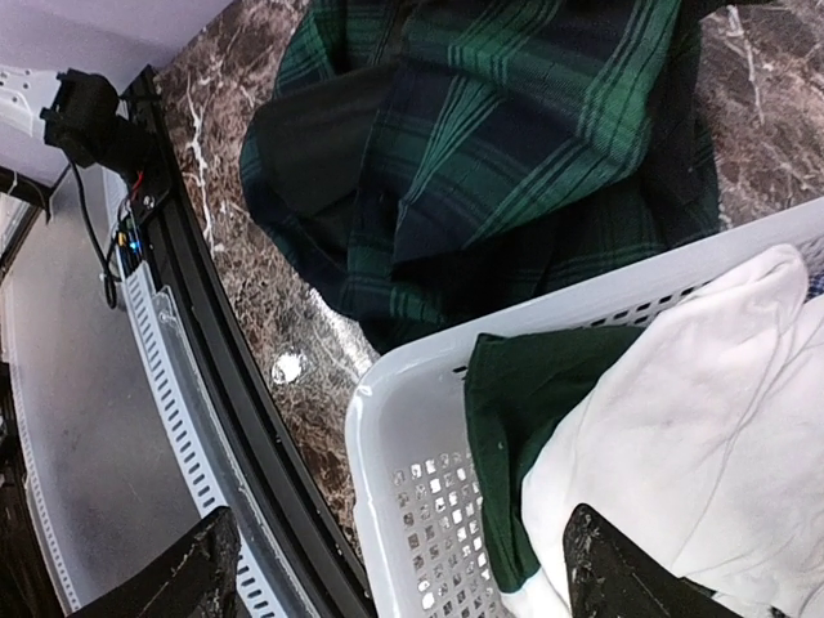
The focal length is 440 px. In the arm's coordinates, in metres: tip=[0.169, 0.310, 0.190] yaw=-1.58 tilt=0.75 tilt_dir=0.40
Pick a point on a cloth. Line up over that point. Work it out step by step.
Cloth: pixel (693, 444)
Where the gripper would land: (484, 470)
Offset right in the picture ≈ 0.098 m
Offset up in the picture ≈ 0.006 m
Picture right, in the arm's axes = (cos(yaw), sin(yaw)) = (cos(-1.58), sin(-1.58)) = (-0.009, -1.000)
Picture up, in the arm's axes = (-sin(yaw), cos(yaw)) = (1.000, -0.009)
Move = offset right * picture right + offset up * picture up = 0.098 * (-0.009, -1.000) + 0.006 * (1.000, -0.009) = (0.005, -0.098) m
New position = tip + move = (0.169, 0.310) + (0.005, -0.098) = (0.174, 0.212) m
Distance to move = sqrt(0.005^2 + (-0.098)^2) = 0.098 m
Lined up before moving (within 0.02 m)? 0.098 >= 0.02, so no
